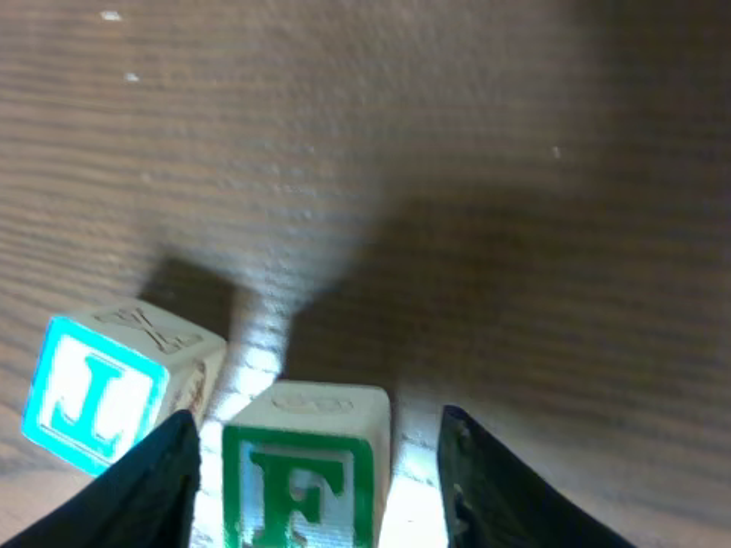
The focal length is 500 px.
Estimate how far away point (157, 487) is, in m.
0.072
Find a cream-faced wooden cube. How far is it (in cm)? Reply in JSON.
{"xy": [128, 364], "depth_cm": 10.1}
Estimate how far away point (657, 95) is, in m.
0.100
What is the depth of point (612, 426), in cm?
10.6
